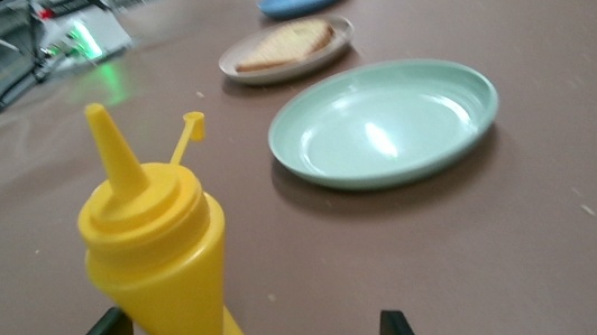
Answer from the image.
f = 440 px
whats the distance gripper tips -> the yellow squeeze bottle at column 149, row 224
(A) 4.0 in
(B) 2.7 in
(B) 2.7 in
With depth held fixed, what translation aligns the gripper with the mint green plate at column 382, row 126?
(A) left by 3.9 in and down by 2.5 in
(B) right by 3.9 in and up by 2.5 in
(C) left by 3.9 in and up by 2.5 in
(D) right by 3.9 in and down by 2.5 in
(B) right by 3.9 in and up by 2.5 in
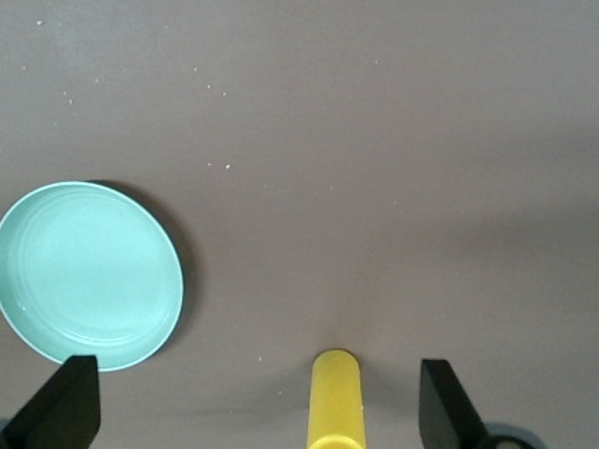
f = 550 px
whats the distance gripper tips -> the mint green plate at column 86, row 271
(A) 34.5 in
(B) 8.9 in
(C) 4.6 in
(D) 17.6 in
(D) 17.6 in
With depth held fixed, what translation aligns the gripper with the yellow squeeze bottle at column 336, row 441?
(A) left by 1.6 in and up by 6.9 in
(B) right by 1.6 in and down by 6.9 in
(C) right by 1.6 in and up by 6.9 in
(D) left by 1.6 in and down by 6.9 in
(B) right by 1.6 in and down by 6.9 in
